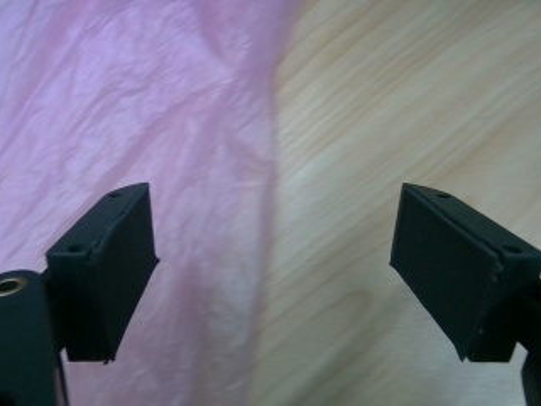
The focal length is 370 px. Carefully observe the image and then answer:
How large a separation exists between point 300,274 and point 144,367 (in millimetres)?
57

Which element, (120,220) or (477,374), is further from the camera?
(477,374)

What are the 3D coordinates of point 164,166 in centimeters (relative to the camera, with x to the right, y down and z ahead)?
(-4.3, -1.5, 14.7)

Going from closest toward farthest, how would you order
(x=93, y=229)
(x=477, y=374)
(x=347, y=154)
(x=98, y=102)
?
(x=93, y=229) → (x=477, y=374) → (x=347, y=154) → (x=98, y=102)

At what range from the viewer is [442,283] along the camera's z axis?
3.32 inches

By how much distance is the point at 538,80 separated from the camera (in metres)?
0.16

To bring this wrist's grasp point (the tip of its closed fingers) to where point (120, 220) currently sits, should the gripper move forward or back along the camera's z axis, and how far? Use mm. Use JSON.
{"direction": "back", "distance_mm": 33}

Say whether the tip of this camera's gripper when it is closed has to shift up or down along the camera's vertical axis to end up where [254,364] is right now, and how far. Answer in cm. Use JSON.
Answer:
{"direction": "down", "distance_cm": 4.1}

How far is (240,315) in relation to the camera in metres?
0.12

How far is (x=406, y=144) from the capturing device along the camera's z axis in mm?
146

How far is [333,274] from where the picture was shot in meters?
0.12

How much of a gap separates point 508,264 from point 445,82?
11.5 cm

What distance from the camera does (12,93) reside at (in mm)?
172

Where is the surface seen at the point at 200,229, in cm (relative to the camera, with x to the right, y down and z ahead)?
(-2.6, 1.0, 13.2)

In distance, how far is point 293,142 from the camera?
5.86 inches

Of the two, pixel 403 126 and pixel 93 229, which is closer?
pixel 93 229

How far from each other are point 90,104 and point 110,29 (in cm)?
5.4

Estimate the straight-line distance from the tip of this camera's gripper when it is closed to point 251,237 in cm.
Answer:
1.9

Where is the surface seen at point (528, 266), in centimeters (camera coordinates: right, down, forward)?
(4.7, 1.2, 7.0)

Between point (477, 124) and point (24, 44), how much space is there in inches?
8.89

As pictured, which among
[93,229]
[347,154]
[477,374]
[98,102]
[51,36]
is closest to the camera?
[93,229]

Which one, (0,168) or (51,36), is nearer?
(0,168)

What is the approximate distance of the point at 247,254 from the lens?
0.13 m

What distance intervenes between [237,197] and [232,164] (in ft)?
0.05

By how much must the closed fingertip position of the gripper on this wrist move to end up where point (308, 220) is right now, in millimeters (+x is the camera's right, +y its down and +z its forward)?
(12, -1, 18)

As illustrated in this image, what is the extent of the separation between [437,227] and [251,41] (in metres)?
0.14

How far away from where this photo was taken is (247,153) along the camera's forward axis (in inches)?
5.83
